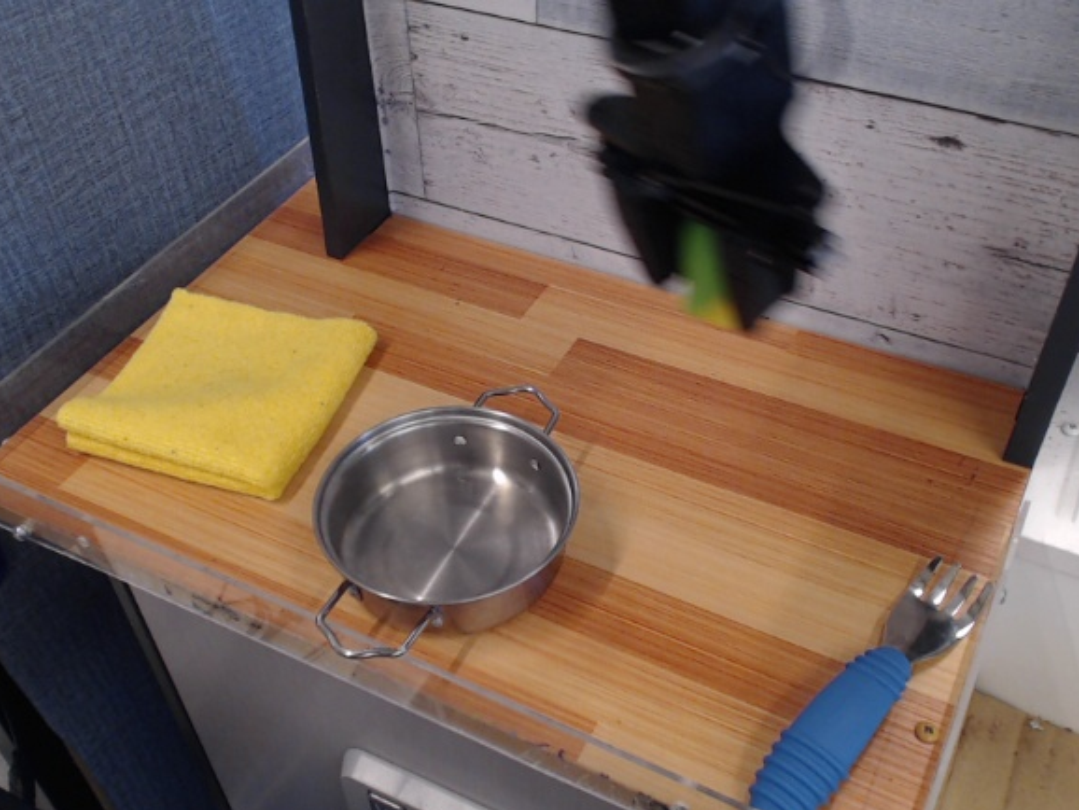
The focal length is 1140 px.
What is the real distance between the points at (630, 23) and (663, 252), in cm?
11.0
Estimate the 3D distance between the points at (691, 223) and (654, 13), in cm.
11.4
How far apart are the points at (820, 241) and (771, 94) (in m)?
0.05
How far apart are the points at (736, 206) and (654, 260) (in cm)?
5.1
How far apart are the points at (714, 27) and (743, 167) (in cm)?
4.9
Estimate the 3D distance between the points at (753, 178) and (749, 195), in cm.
0.8
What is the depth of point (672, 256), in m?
0.43
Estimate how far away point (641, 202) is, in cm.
40.3
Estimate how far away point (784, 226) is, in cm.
37.0
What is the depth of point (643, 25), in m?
0.33
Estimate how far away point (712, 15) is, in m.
0.33
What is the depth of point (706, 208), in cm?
38.8
